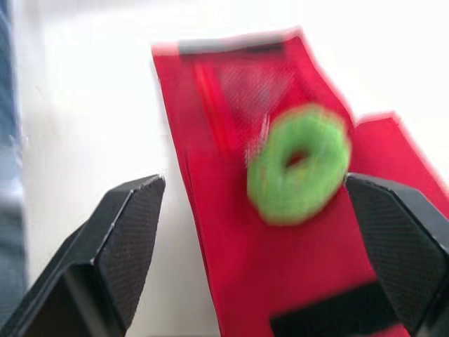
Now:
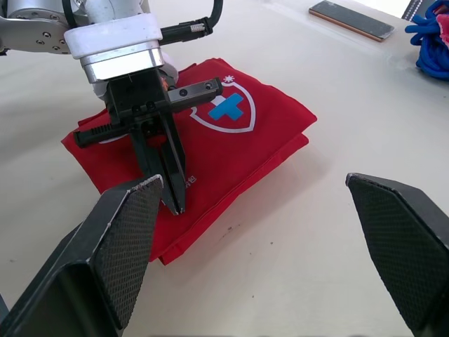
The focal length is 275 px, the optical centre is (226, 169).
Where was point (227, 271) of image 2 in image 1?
out of view
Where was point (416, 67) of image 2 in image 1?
out of view
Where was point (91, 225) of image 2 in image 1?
on the gripper
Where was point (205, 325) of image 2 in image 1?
out of view
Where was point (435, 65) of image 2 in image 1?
out of view
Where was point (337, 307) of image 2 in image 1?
out of view
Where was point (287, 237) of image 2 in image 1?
out of view
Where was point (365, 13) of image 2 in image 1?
out of view
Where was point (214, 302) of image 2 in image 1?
out of view
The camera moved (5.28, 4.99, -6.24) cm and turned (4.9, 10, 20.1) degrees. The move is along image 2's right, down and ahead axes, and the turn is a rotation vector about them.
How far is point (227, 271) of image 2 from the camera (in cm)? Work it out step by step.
Match in image 1: out of view, so can't triangulate
Depth: about 21.5 cm
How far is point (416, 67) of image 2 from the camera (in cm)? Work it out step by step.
Match in image 1: out of view, so can't triangulate
Depth: about 43.4 cm
